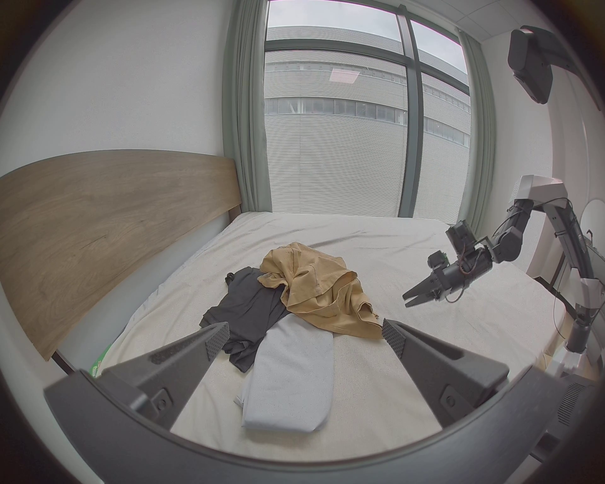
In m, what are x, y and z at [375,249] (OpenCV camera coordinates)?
(0.363, 0.034, 0.775)

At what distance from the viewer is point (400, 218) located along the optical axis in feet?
4.542

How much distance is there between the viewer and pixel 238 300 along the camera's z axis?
0.406 metres

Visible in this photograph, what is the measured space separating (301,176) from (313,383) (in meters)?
1.462

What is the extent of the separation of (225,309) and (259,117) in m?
1.335

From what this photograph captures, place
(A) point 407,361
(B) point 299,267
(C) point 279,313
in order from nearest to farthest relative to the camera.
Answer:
(A) point 407,361, (C) point 279,313, (B) point 299,267

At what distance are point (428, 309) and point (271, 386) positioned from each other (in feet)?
1.589

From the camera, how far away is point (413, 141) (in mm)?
1208

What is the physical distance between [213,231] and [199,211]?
0.926ft

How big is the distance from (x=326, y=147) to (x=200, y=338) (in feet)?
5.165

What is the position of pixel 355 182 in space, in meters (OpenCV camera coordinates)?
(0.503, -0.566, 1.451)

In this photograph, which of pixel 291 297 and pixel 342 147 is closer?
pixel 291 297

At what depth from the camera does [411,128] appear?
3.890ft

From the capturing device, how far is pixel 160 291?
0.423 metres

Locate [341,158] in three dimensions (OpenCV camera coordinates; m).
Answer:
(0.349, -0.763, 1.367)

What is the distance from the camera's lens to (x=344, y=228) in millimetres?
1042

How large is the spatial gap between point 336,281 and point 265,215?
1.002 meters

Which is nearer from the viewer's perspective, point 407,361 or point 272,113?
point 407,361

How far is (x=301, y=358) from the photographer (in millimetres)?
289

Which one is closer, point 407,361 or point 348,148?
point 407,361

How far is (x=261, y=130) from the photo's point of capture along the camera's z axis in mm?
1109

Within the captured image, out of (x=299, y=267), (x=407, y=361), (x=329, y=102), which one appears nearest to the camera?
(x=407, y=361)

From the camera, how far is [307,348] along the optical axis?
314 mm
